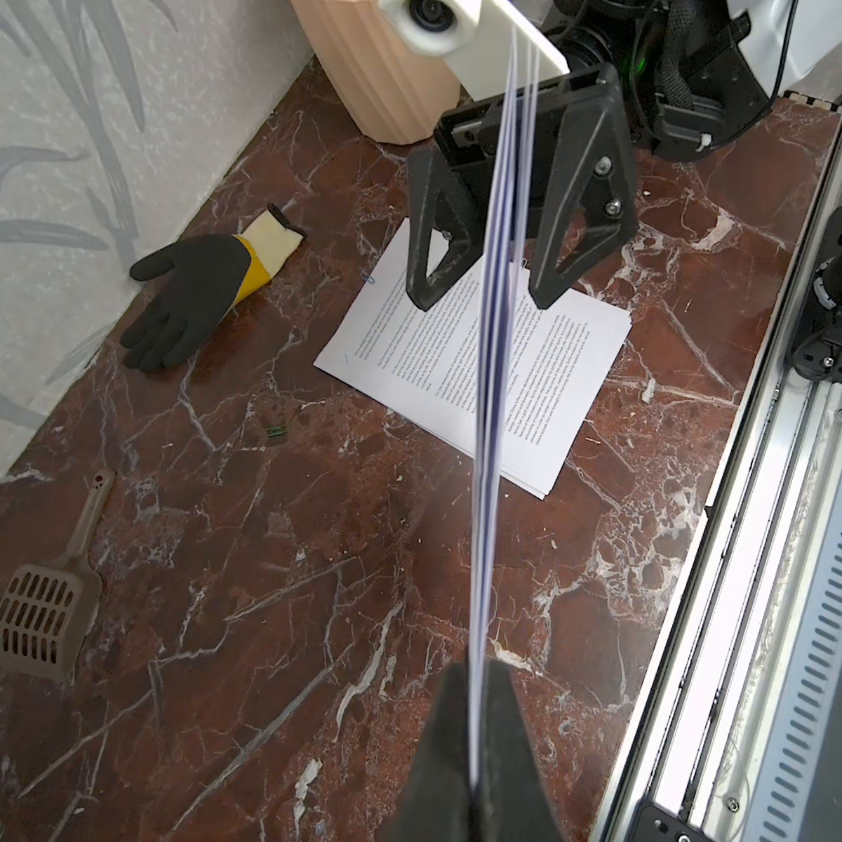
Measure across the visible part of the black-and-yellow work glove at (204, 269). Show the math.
True size ≈ 23.9 cm
Edges: (124, 347), (271, 205)
Size in the image = √((271 − 124)² + (347 − 205)²) = 204 px
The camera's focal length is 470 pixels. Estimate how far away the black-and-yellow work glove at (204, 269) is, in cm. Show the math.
Distance from the camera = focal length × true size / size in the image = 470 × 23.9 / 204 = 55.1 cm
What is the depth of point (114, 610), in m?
0.483
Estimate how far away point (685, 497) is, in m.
0.469
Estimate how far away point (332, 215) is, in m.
0.610
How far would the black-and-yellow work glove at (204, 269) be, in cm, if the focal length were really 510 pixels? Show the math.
Distance from the camera = focal length × true size / size in the image = 510 × 23.9 / 204 = 59.8 cm
